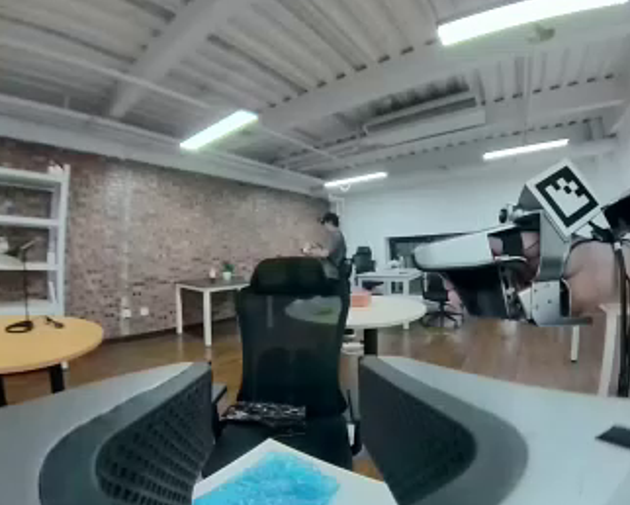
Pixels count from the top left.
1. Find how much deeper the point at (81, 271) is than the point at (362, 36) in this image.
about 0.66 m
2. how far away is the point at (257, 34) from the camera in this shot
about 2.04 m
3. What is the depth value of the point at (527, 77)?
about 2.67 m
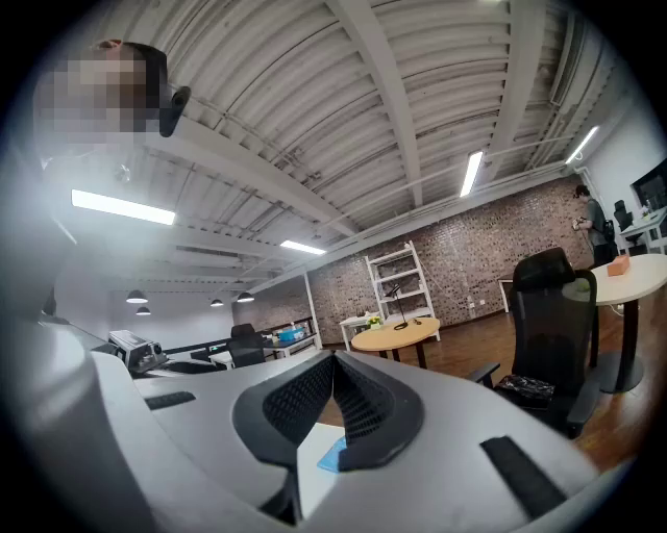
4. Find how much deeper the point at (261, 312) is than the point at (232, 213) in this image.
about 3.69 m
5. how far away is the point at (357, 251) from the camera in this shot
about 4.07 m
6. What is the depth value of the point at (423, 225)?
about 3.26 m
